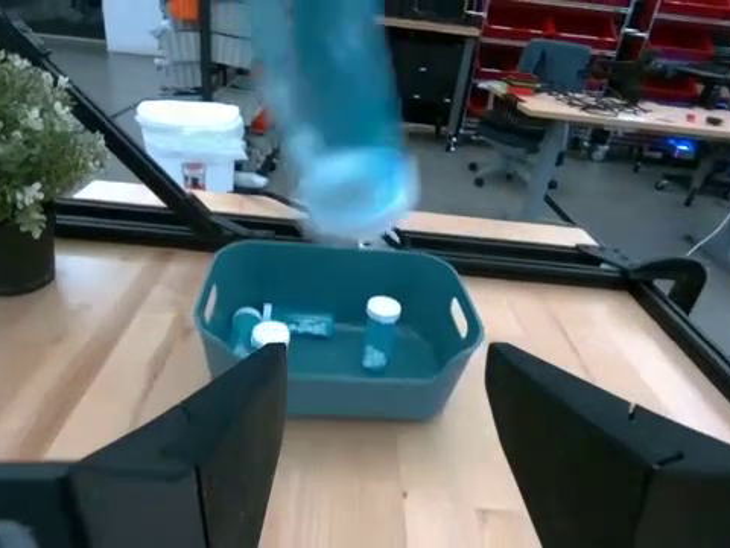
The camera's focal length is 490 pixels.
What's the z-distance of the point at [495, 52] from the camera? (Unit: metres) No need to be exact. 4.09 m
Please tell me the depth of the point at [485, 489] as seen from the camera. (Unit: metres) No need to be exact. 0.33 m
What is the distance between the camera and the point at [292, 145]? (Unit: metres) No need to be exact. 0.11 m
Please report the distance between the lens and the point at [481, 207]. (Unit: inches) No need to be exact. 124 in
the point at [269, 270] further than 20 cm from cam Yes
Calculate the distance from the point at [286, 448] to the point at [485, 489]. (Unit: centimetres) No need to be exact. 14 cm
